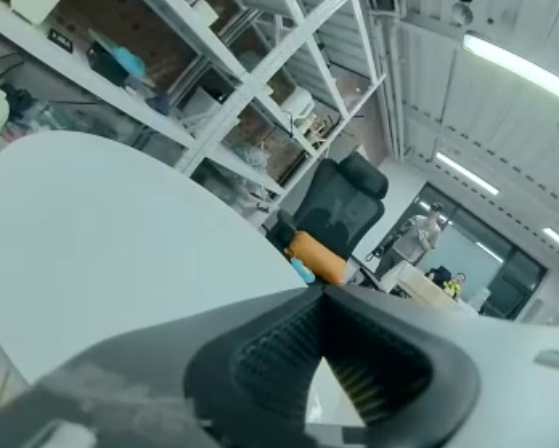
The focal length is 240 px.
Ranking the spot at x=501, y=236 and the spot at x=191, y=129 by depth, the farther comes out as the spot at x=501, y=236.
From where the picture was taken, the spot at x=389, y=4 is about 1.45 meters away.
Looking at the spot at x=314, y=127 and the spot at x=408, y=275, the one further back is the spot at x=408, y=275.
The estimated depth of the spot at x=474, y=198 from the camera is 4.07 meters.
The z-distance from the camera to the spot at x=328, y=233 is 1.40 meters.
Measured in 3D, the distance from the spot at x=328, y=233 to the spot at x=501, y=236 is 5.17 meters.
